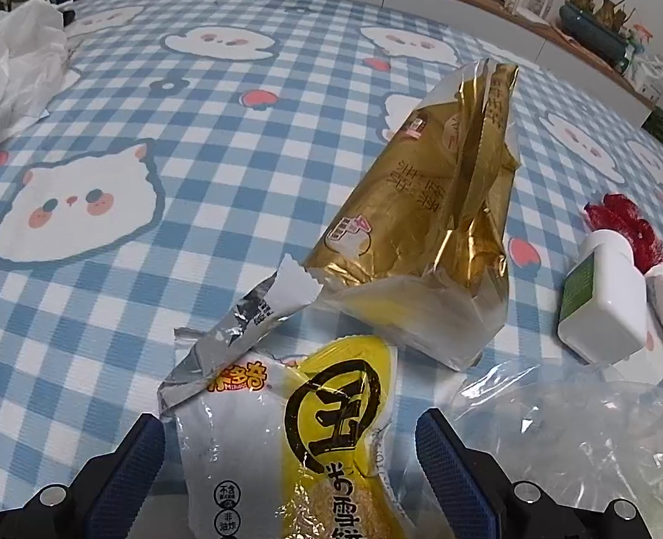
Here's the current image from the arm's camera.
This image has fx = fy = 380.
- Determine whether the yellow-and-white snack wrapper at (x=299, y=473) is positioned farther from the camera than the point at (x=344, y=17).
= No.
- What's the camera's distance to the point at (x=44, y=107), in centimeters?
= 20.5
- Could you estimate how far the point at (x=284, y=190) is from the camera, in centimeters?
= 19.0
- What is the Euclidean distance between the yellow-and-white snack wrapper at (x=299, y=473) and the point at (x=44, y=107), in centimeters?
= 29.3
